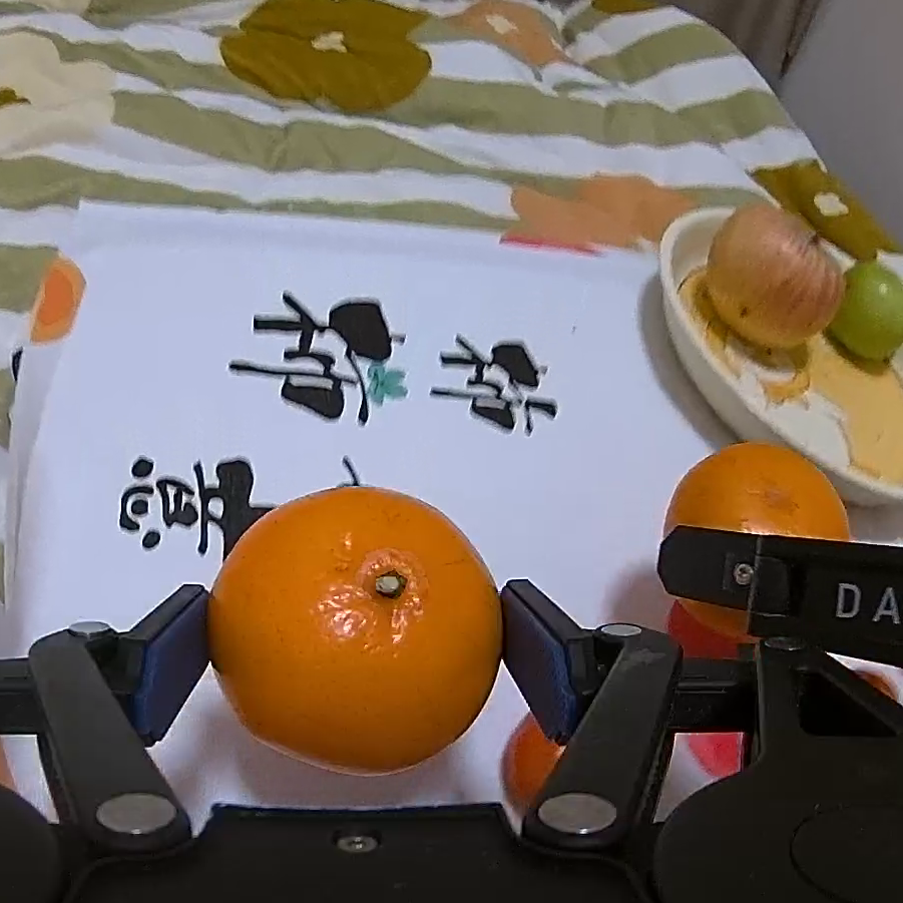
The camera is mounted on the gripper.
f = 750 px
If you cropped inward from the right edge of this photo, which would be cut off first, the orange @ (354,621) or the small green fruit @ (871,324)?
A: the small green fruit
B: the orange
A: the small green fruit
To push the small green fruit @ (871,324) off the nearer of the photo's left and right edges, which side of it do I poke, right or left?
A: left
B: right
A: left
